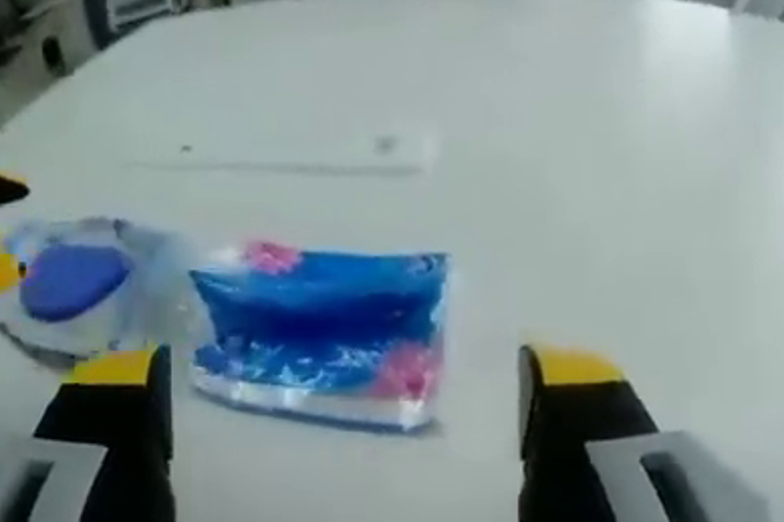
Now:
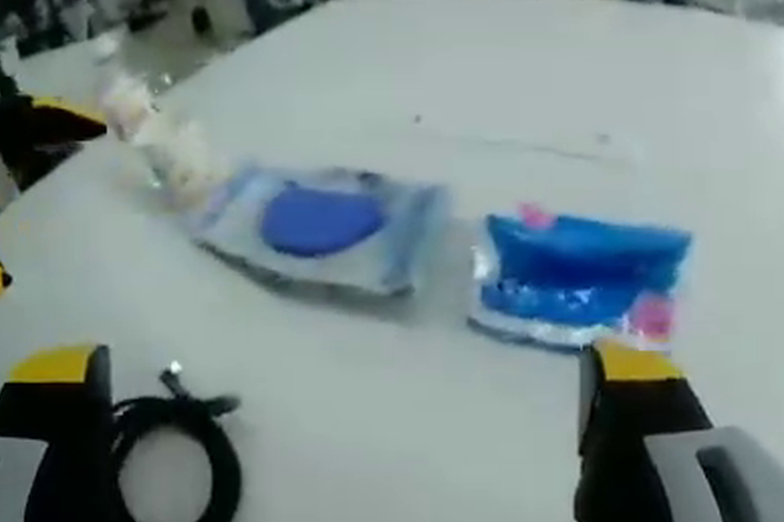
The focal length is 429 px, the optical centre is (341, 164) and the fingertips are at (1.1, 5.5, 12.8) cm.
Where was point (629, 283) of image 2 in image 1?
[377, 330]
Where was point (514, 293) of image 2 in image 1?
[240, 352]
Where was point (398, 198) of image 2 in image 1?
[138, 249]
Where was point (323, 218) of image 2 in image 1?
[70, 278]
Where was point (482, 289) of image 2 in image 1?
[196, 352]
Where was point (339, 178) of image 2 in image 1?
[94, 229]
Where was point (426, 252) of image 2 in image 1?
[149, 312]
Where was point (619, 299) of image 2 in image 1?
[363, 350]
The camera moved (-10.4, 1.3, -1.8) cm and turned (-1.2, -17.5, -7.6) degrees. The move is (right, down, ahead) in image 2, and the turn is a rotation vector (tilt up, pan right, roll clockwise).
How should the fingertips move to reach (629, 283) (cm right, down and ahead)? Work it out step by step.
Match in image 1: (377, 330)
Lens distortion: too large to triangulate
Depth by eye: about 20.2 cm
Right of the camera: about 16.8 cm
Down from the camera: about 6.9 cm
From the fingertips = (right, down, depth) - fingertips = (16.8, 6.9, 20.2) - (1.1, 5.5, 12.8) = (15.7, 1.4, 7.4) cm
Would the fingertips close on that exact spot? no
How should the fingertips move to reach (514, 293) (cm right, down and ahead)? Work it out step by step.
Match in image 1: (240, 352)
Lens distortion: too large to triangulate
Depth by eye: about 23.0 cm
Right of the camera: about 10.2 cm
Down from the camera: about 7.6 cm
From the fingertips = (right, down, depth) - fingertips = (10.2, 7.6, 23.0) - (1.1, 5.5, 12.8) = (9.1, 2.1, 10.2) cm
Would the fingertips close on that exact spot? no
